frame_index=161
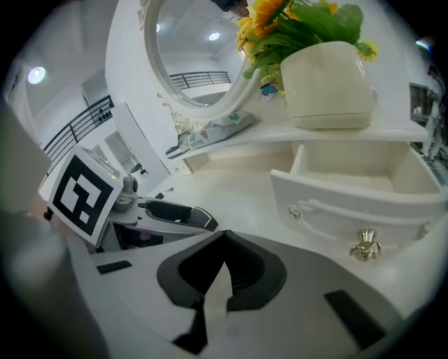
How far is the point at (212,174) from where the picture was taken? 0.335 m
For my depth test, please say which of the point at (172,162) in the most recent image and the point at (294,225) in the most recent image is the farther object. the point at (172,162) in the most recent image
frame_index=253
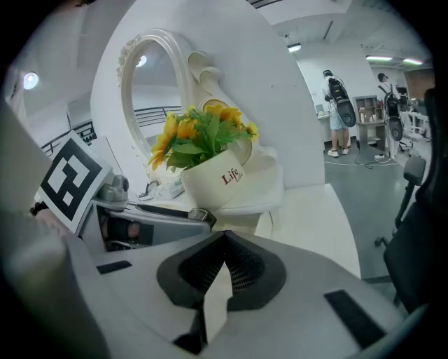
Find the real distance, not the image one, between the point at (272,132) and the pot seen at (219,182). 0.174 m
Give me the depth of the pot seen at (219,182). 0.163 m
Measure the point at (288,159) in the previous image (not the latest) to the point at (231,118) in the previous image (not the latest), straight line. 0.155 m
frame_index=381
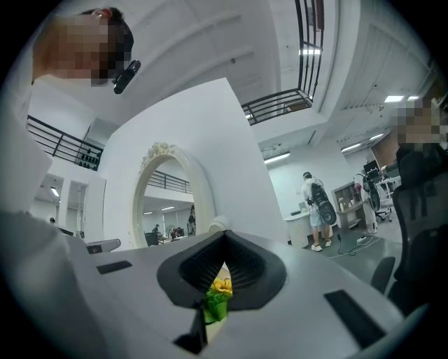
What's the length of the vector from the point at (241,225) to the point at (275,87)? 5.011 m
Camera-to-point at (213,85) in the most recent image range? 0.580 m
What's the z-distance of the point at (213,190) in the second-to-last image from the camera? 0.160 m
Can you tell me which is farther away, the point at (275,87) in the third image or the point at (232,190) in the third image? the point at (275,87) in the third image
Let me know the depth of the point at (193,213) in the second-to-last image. 0.156 m
